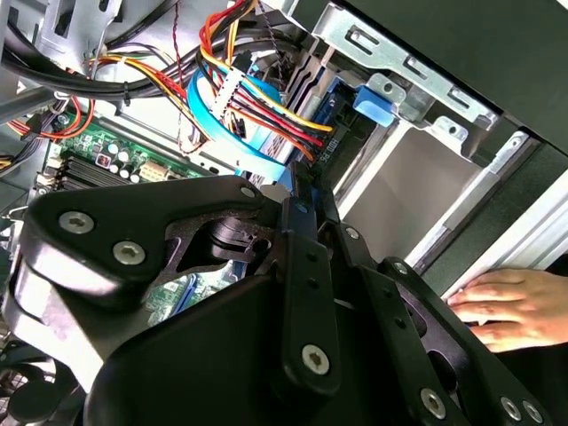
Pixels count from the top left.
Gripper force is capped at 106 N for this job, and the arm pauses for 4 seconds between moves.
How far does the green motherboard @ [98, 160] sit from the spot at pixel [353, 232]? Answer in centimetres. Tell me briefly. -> Close to 24.8 centimeters.
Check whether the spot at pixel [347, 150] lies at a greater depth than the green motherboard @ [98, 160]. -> No.
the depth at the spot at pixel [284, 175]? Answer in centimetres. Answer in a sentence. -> I'd say 16.1 centimeters.
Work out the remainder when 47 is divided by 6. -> The remainder is 5.
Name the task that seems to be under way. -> Working inside a desktop computer
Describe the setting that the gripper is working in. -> It is working in the open metal case of a computer, among cables and circuit boards.
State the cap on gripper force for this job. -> The gripper force is capped at 106 N.
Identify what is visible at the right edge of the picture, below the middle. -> It is a person's hand.
